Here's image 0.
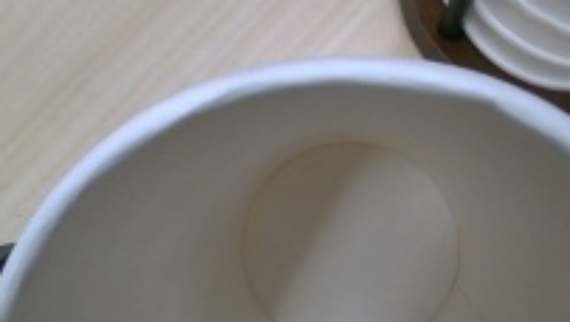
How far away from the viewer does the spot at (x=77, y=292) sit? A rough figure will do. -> 8 cm
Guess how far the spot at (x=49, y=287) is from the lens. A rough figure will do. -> 7 cm
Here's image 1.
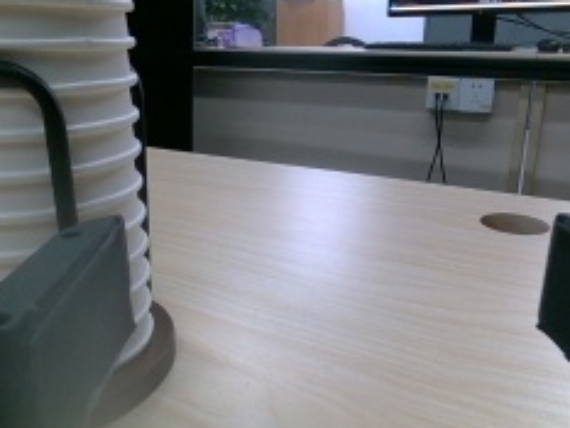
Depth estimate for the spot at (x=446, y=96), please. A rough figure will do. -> 139 cm
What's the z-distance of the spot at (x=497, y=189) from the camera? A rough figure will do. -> 143 cm
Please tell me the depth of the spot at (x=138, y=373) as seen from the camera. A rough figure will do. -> 21 cm
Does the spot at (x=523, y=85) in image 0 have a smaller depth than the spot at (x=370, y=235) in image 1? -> yes
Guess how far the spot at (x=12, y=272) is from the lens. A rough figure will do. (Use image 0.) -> 7 cm
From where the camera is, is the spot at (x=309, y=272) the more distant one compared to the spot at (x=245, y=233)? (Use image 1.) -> no
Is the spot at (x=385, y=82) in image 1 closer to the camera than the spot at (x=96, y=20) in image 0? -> no
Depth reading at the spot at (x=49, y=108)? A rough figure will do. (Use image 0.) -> 21 cm
